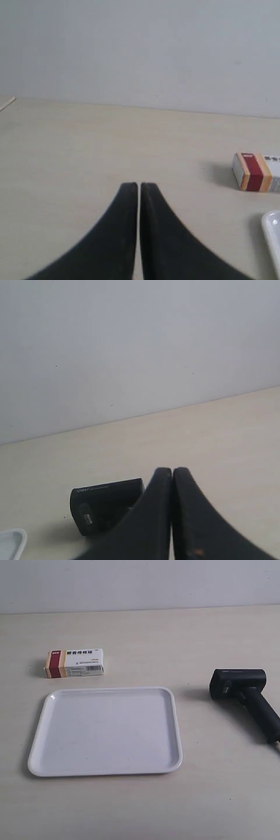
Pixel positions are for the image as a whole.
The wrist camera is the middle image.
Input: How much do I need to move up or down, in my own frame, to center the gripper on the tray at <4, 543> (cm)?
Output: down: 24.6
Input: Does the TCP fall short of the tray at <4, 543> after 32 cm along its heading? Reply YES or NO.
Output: NO
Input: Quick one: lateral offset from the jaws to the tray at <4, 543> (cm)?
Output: left: 23.2
